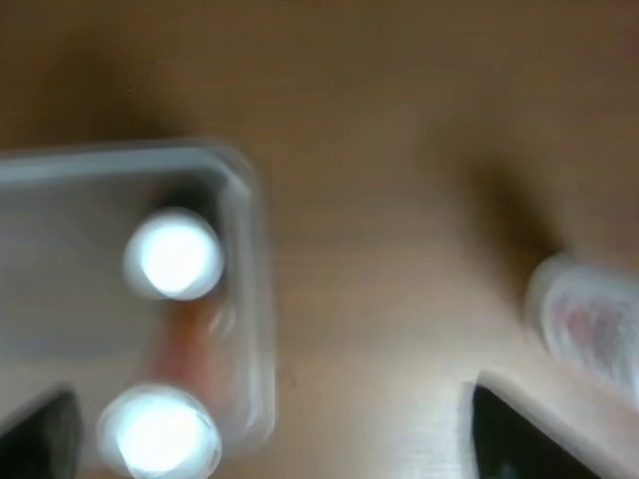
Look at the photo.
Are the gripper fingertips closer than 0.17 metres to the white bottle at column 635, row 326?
nope
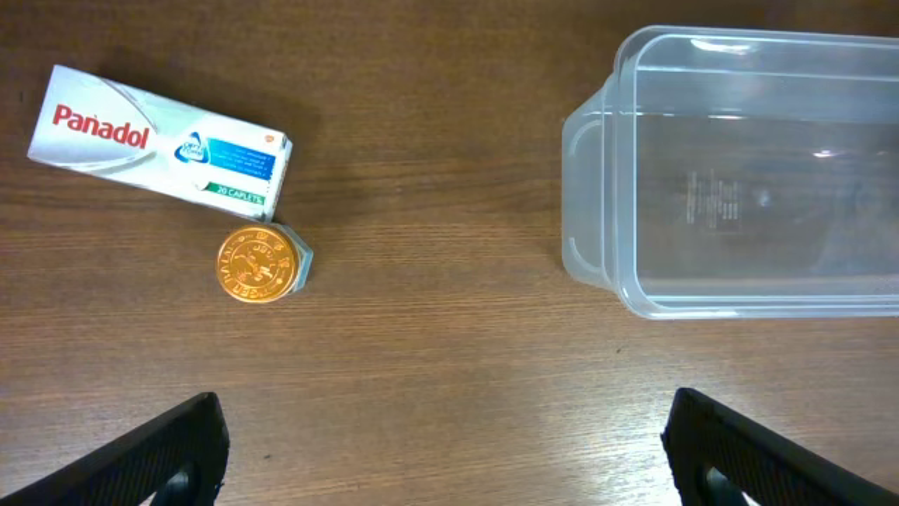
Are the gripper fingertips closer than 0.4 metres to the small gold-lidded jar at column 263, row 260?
yep
